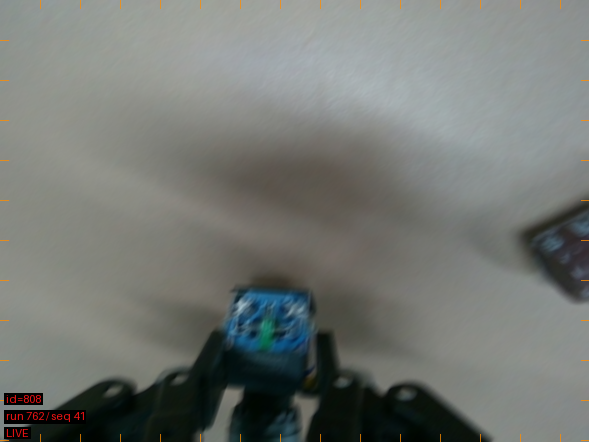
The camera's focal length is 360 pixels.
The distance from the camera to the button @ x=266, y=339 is 6 inches.
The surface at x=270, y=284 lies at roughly 7 inches from the camera.
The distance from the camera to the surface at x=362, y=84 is 6 inches.
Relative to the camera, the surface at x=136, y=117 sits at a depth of 6 inches.
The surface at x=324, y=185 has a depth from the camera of 6 inches.
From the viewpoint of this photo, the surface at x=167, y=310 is 7 inches away.
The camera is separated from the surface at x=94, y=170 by 7 inches.
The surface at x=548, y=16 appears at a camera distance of 5 inches.
